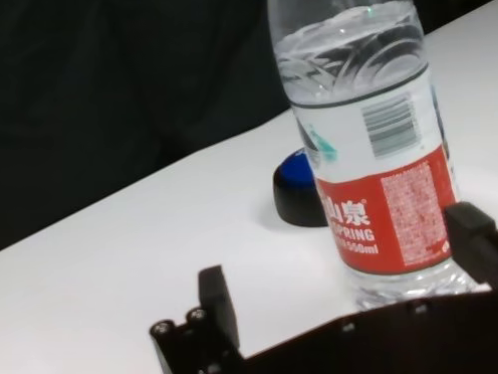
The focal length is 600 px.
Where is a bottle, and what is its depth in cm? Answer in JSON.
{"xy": [343, 19], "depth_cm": 25.0}
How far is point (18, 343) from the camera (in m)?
0.424
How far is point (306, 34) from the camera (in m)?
0.257
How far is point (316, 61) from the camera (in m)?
0.257
